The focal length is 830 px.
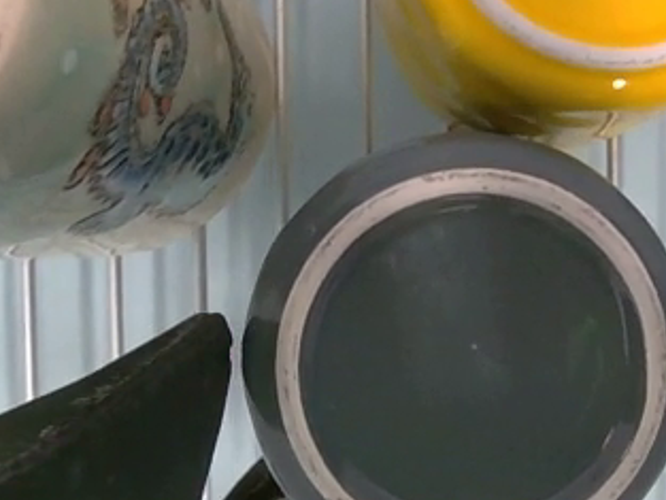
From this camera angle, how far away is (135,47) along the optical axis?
0.13m

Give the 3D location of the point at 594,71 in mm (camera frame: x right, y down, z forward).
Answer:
(47, -32, 144)

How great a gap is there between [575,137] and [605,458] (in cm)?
8.1

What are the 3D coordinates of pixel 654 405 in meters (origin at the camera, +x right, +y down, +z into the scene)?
(0.058, 0.028, 0.143)

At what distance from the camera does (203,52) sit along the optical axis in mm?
164

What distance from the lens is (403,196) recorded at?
0.15 metres

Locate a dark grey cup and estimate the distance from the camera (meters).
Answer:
(469, 354), 0.146 meters

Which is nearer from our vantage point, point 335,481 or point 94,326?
point 335,481

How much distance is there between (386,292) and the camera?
14.7cm

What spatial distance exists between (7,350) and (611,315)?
0.703 feet

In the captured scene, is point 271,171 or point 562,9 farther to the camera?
point 271,171

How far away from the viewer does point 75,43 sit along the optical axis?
113 mm

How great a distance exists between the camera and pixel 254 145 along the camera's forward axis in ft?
0.74

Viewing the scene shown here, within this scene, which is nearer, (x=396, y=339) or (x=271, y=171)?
(x=396, y=339)

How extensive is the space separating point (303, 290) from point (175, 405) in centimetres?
3.1

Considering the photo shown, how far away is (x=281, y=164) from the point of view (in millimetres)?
276

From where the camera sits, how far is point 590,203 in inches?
5.67

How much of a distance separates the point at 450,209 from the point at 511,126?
0.165 feet
